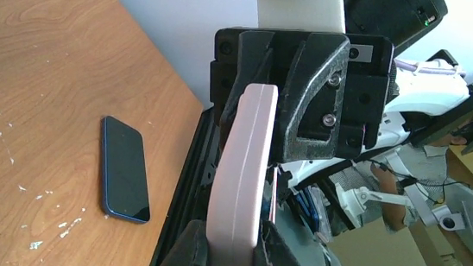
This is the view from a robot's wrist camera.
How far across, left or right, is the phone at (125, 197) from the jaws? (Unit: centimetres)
12.6cm left
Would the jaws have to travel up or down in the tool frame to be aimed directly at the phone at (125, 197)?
down
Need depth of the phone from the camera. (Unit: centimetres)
~41.2cm
